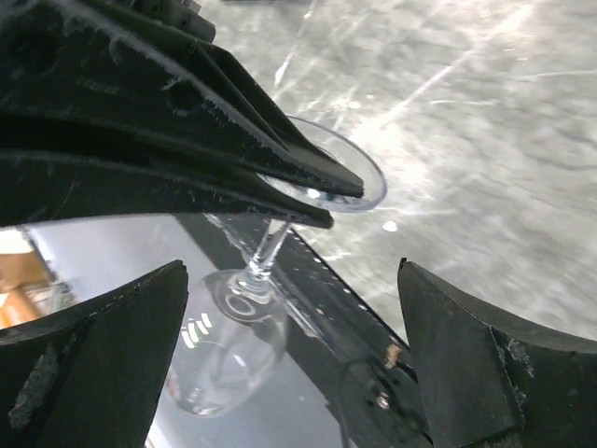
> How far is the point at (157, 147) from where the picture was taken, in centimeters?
Its depth is about 9.2 cm.
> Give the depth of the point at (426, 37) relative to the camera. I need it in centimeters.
It's 26.7 cm away.
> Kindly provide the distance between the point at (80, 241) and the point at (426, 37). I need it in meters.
0.683 m
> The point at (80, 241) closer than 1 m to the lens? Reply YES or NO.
YES.
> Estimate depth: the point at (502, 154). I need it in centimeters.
Depth: 25.1 cm.
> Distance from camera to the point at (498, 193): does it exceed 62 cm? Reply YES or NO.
NO.
